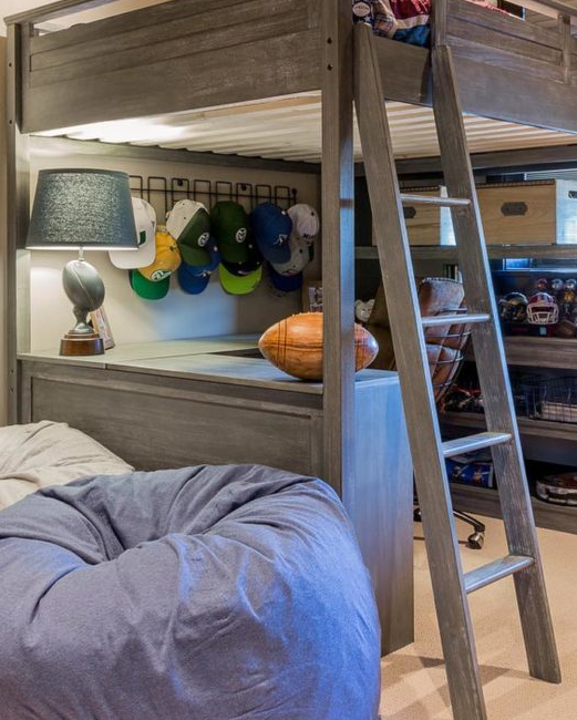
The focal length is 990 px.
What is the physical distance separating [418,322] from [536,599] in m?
0.79

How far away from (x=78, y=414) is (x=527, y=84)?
1.82 meters

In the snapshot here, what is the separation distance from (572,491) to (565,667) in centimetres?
141

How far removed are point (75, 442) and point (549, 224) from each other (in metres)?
2.03

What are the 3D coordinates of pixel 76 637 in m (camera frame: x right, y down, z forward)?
(-0.39, 0.51, 1.84)

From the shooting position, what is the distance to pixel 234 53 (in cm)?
267

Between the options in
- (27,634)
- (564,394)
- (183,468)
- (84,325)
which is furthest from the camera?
(564,394)

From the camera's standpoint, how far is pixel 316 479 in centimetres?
250

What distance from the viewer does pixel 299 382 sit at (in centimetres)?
268

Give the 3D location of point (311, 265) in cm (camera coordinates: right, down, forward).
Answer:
(11, -45, 476)

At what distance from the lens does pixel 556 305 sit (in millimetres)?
4108

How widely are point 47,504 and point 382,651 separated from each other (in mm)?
1027

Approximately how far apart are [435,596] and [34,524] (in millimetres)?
963

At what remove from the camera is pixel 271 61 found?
2589 millimetres

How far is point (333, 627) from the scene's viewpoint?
2047 millimetres

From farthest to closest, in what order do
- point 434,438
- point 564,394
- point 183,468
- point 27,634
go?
point 564,394 > point 183,468 > point 434,438 > point 27,634

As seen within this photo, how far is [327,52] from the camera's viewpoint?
2466 mm

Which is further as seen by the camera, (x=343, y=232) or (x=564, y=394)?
(x=564, y=394)

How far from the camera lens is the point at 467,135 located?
3670mm

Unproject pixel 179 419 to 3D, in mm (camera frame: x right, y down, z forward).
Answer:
(-330, 179, 3017)

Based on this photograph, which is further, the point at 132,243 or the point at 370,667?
the point at 132,243

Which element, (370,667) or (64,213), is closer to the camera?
(370,667)

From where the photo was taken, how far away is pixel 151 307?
158 inches
